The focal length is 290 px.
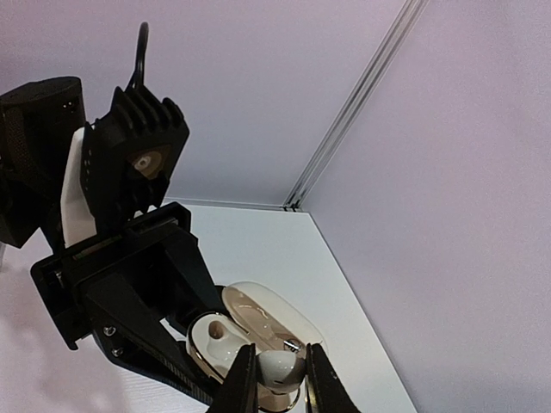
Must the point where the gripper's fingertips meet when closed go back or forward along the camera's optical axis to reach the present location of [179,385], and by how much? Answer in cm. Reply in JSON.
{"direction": "forward", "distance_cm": 2.0}

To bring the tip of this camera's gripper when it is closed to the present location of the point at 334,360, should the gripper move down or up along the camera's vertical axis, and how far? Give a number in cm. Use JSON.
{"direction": "down", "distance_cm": 23.0}

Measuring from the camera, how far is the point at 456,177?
0.457m

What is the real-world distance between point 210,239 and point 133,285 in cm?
44.3

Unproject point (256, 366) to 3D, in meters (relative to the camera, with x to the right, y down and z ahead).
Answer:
(-0.006, 0.051, 0.083)

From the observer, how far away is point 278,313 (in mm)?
109

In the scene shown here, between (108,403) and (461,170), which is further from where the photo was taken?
(461,170)

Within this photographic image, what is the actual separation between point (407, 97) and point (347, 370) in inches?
21.93

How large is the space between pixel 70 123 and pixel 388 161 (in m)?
0.578

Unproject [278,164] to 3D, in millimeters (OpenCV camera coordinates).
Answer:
(4, -103, 738)

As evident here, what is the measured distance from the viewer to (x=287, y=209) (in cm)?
82.3

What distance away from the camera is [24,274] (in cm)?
33.3

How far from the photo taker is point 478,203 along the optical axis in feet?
1.380

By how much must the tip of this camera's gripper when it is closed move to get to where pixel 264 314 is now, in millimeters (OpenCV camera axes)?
(-6, -10, 17)

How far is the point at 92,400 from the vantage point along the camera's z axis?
0.268 m

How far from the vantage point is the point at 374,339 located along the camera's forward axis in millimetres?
558

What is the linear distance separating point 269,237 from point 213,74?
36.8cm

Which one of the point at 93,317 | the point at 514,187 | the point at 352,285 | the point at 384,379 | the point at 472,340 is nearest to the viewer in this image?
the point at 93,317

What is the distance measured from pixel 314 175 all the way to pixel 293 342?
69.5 cm

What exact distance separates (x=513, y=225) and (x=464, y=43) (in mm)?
352

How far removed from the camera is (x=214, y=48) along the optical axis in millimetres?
467

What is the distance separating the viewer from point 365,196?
0.641 metres

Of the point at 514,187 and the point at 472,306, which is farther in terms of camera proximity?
the point at 472,306

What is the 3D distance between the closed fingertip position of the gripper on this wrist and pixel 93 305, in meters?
0.084

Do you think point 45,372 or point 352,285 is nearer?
point 45,372

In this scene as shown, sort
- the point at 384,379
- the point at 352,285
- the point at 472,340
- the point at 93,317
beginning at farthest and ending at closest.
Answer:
the point at 352,285
the point at 384,379
the point at 472,340
the point at 93,317

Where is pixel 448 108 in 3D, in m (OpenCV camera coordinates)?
(0.325, -0.183, 0.470)
